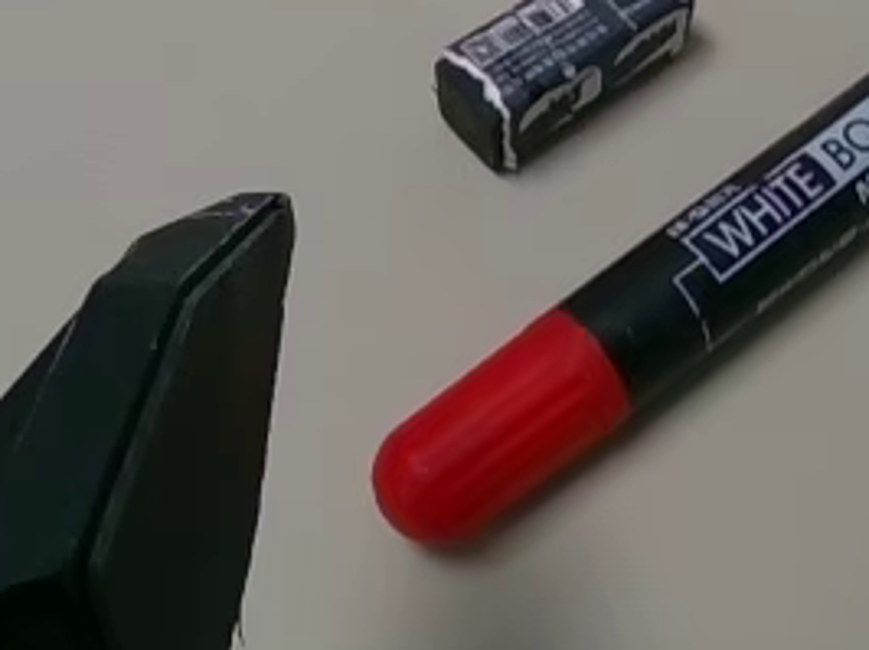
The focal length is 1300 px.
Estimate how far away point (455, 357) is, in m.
0.18
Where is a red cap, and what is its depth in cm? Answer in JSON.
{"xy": [543, 396], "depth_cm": 16.4}
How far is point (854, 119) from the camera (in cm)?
18.9
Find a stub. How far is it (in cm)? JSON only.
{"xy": [596, 34], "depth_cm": 20.0}
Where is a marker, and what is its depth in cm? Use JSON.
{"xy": [668, 305], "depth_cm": 17.2}
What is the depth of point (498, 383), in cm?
16.4
